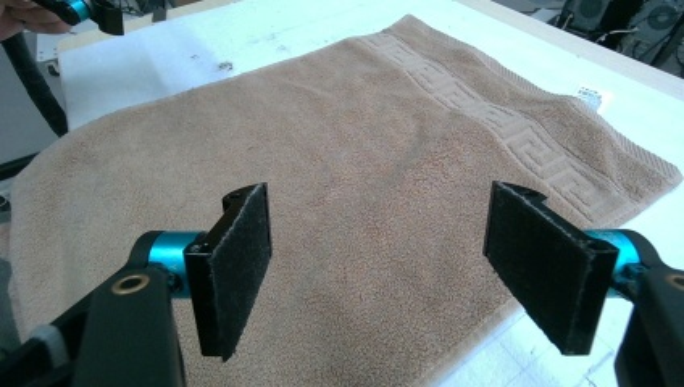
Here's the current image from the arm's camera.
What distance separates the towel at 363,162 from pixel 387,47 in cm?
The distance of the towel at 363,162 from pixel 387,47 is about 19.6 cm.

Kindly provide the distance between pixel 546,313 and pixel 183,260. (in cm)
The straight-line distance between pixel 546,313 and pixel 183,260 is 8.2 cm.

What's the distance to pixel 183,260 from the camera position in cm?
The distance from the camera to pixel 183,260 is 7.3 cm.

Need to know if pixel 387,47 is further from the camera than the towel at 363,162. Reply YES or NO.
YES

Camera-to-pixel 408,245 range in cm?
Along the camera's viewing axis, pixel 408,245 is 23.9 cm out.

